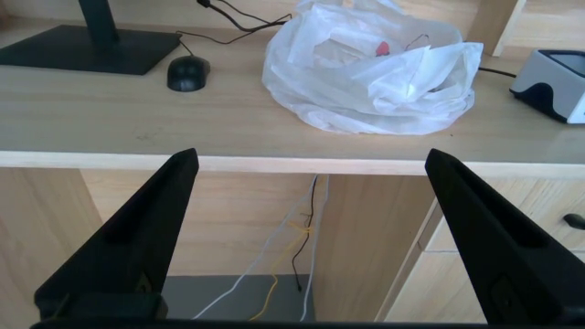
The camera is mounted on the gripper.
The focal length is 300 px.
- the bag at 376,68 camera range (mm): 309
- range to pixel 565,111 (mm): 399
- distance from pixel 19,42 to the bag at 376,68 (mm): 559
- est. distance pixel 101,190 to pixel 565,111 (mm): 1091
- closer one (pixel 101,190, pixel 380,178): pixel 380,178
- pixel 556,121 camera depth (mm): 414
